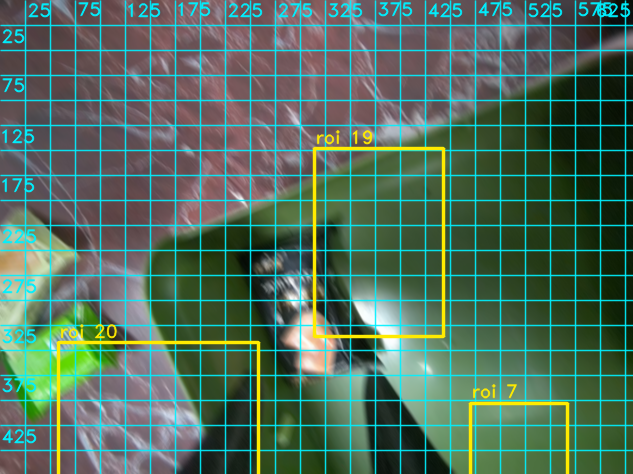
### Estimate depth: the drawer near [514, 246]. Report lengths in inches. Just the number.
5.0

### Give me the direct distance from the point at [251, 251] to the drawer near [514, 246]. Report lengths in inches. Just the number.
5.0

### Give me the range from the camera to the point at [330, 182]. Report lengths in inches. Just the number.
4.2

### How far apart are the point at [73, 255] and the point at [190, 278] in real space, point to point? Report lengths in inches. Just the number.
5.9

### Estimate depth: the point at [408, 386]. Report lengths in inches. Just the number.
5.8

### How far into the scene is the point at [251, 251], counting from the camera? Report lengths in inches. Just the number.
5.5

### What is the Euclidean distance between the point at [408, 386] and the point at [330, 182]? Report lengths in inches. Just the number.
4.5

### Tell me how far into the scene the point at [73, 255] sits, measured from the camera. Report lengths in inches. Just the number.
7.5

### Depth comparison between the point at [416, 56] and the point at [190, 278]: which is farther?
point at [416, 56]

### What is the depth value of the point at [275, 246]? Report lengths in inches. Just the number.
5.3

